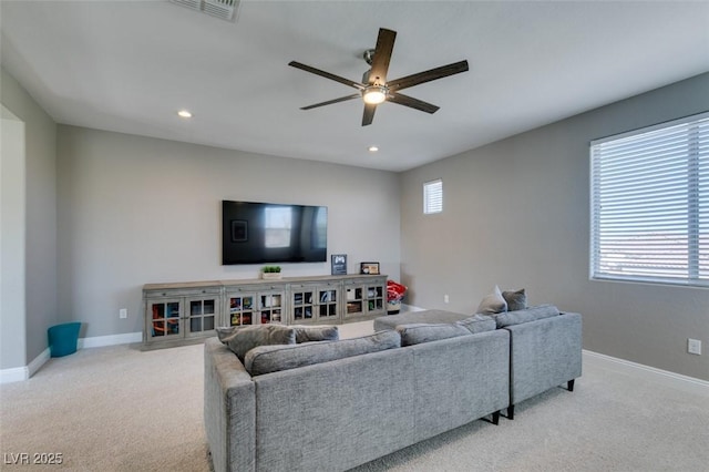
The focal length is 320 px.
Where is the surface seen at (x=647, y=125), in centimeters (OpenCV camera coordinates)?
(285, -107, 310)

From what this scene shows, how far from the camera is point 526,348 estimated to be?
2.41m

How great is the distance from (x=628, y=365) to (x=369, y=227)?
410cm

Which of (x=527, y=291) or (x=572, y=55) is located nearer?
(x=572, y=55)

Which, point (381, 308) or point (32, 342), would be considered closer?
point (32, 342)

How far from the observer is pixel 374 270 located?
581 cm

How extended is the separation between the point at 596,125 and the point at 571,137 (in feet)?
0.86

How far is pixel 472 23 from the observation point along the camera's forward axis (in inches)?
82.5

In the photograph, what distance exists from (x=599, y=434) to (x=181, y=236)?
4.96 metres

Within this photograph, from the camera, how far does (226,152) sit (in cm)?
486

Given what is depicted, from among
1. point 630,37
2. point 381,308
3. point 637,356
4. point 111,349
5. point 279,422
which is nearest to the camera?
point 279,422

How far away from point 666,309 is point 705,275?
0.42m

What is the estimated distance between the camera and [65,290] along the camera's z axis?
12.8 ft

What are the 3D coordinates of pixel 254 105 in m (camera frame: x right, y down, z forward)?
(-1.05, -1.36, 3.33)

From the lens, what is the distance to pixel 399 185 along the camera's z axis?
21.2 ft

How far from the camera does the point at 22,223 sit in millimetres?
3049

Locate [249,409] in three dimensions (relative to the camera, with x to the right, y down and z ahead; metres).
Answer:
(-0.45, 0.75, 1.38)

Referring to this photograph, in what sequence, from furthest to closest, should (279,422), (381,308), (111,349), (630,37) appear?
(381,308)
(111,349)
(630,37)
(279,422)

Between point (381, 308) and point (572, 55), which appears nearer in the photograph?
point (572, 55)

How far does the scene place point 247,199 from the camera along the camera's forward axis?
4.99 metres

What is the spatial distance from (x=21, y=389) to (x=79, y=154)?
2.72 m

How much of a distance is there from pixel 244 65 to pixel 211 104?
0.93 metres

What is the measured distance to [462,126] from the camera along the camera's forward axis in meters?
3.96
